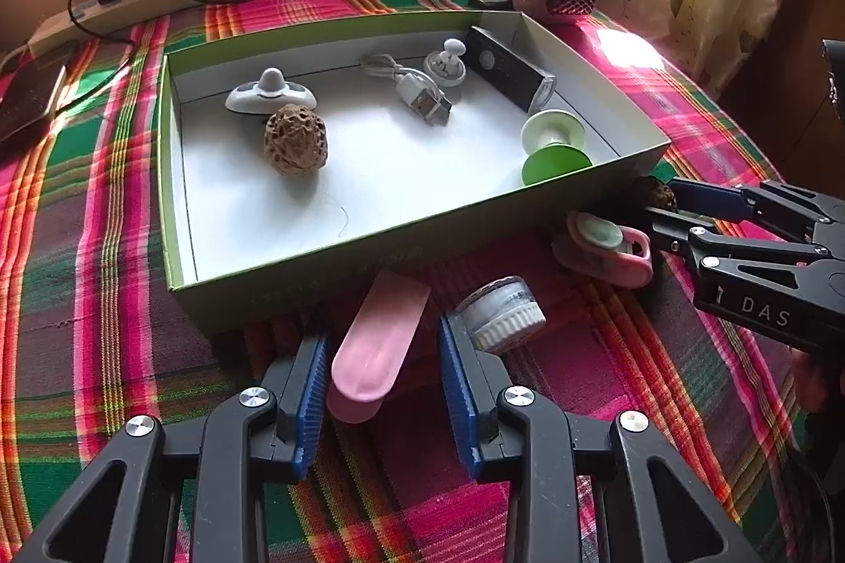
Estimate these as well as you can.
Can you tell me if the pink oblong case seen at (377, 347) is too wide for a gripper that opens to 4 cm? -> no
Hey, in this wrist-cam shot, is the knob seen at (271, 91) down or up from the pink oblong case seen at (377, 347)? -> up
Is it left or right that the knob seen at (271, 91) needs to move in order to be horizontally centred in the image? -> right
I need the small round jar seen at (503, 311) at the knob seen at (271, 91). Do I move it left or right in the picture? -> left
